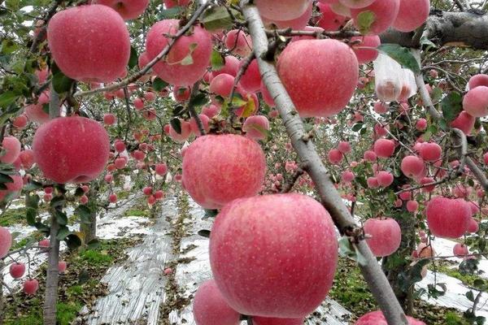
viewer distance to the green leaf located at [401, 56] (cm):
93.0
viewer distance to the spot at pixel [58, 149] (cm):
110.5
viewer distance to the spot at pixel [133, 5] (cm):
110.7
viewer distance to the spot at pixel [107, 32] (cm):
99.8
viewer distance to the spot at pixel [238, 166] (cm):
86.3
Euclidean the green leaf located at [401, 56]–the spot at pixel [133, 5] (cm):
51.4
